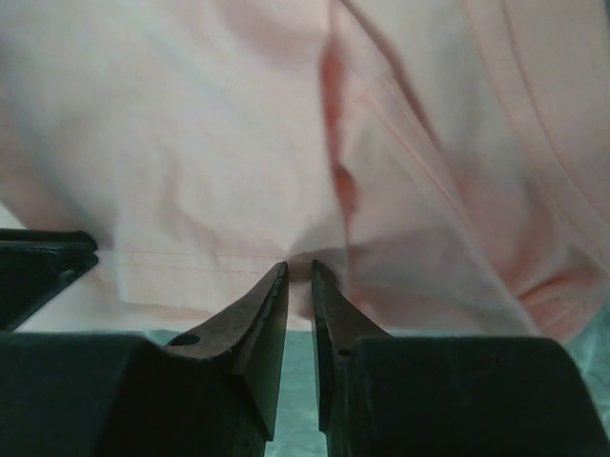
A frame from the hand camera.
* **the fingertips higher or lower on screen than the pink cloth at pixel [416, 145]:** lower
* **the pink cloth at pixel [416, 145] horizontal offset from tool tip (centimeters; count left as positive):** -3.6
